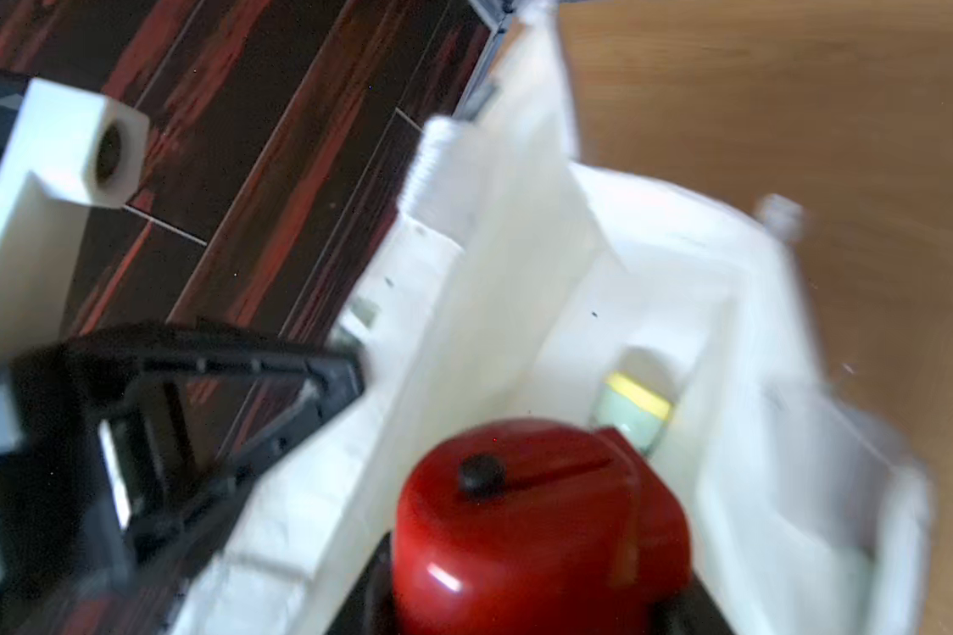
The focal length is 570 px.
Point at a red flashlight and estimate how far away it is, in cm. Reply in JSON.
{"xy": [537, 526], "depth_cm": 7.2}
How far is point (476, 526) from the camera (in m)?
0.07
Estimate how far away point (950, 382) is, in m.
0.31
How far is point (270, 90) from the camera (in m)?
0.57
